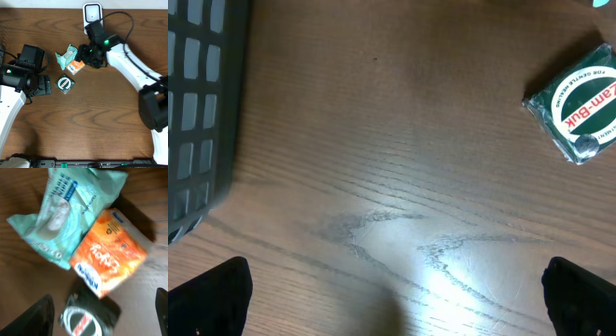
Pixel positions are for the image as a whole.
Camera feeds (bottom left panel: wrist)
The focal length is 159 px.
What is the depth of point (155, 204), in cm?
13.5
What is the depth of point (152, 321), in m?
0.173
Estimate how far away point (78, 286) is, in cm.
21.0
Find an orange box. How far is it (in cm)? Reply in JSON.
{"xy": [109, 253], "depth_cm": 13.4}
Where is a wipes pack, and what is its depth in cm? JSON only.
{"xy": [67, 213], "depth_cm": 14.1}
